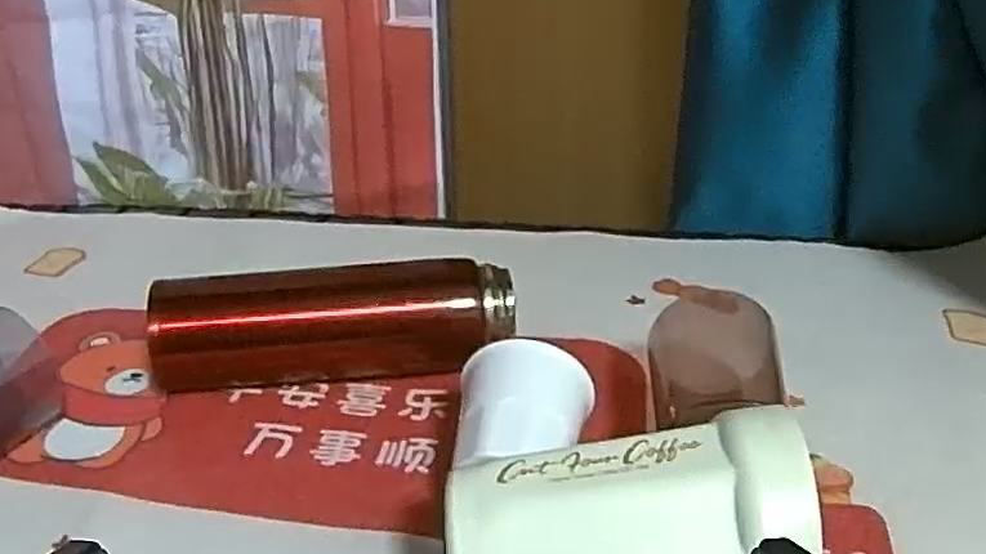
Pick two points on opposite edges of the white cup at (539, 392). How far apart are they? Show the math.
True size ≈ 6.5 cm
Edge pixels: (460, 406), (594, 383)
Apparent size = √((594 − 460)² + (406 − 383)²) = 136 px
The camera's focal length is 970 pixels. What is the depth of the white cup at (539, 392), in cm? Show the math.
Depth = focal length × true size / apparent size = 970 × 6.5 / 136 = 46.4 cm
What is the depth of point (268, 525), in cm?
44.1
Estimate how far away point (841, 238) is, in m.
0.681
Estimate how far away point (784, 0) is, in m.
0.573
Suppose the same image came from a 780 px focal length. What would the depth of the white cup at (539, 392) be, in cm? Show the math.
Depth = focal length × true size / apparent size = 780 × 6.5 / 136 = 37.3 cm
